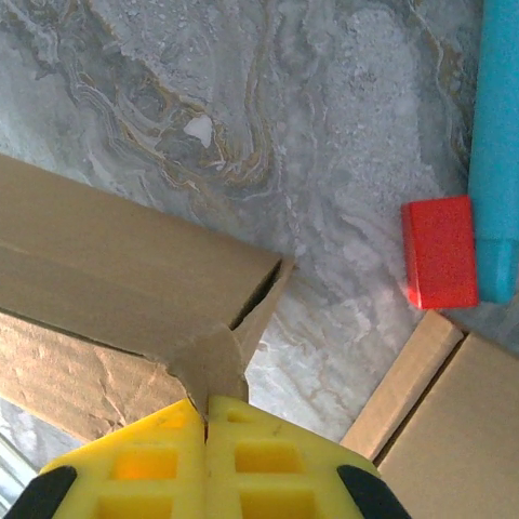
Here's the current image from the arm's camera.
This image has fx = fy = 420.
Prompt: Which side edge, left or right, would the blue tube leave the frame through if it took the longest horizontal path out?
Response: left

Prompt: With pixel x increasing to the right, is the image centre's x minus the red block near (x=439, y=231)'s x-coordinate positive or negative?
Response: negative

Prompt: Relative to the blue tube, is a rightward gripper move in the camera view a move away from or toward it?
Response: toward

Prompt: Scanning the gripper left-to-right across the camera view, does it line up with the red block near (x=439, y=231) before or after crossing where it is now?
Response: after

